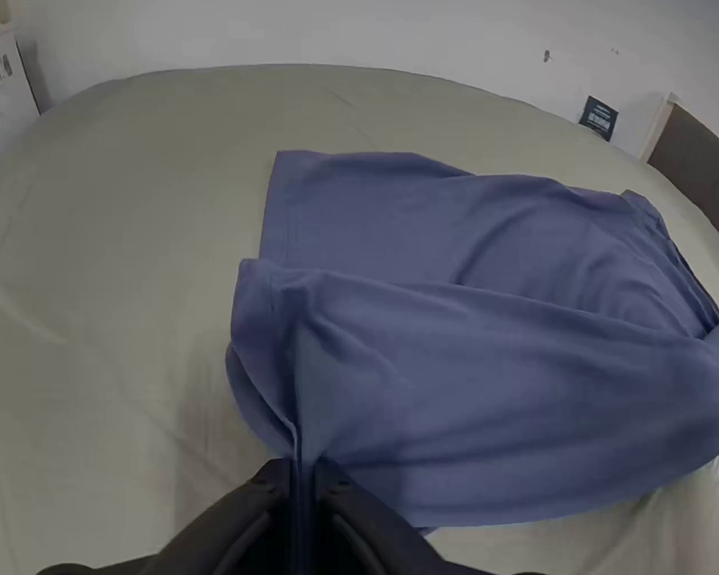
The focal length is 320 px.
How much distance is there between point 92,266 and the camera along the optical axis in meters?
0.20

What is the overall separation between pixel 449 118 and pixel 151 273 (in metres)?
0.52

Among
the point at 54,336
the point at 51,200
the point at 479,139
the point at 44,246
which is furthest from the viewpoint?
the point at 479,139

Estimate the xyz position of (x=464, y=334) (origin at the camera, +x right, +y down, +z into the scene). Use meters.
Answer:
(0.066, 0.027, 0.195)

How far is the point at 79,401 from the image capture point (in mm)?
133

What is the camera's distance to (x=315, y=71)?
2.209 feet

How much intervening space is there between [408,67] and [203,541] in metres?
1.06

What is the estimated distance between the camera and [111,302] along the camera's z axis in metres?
0.18

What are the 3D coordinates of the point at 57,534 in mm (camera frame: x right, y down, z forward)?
(-158, 130, 81)

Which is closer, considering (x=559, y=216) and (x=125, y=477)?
(x=125, y=477)

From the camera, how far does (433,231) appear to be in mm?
253

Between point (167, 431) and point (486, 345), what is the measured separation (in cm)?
19.4

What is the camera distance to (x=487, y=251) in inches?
9.99

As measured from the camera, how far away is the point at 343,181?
277 mm

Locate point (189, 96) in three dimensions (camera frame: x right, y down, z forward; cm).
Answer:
(-29.8, -37.6, 48.7)

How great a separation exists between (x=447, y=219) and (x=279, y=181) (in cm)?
14.7

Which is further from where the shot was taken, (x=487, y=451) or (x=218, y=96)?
(x=218, y=96)

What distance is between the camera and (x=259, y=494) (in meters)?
0.07

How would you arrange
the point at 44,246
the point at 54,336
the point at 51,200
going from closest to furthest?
the point at 54,336
the point at 44,246
the point at 51,200

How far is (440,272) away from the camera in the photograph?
0.23 metres

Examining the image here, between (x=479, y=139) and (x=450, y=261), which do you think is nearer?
(x=450, y=261)

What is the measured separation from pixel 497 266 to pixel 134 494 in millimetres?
287

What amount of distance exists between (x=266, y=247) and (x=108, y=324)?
12.4cm
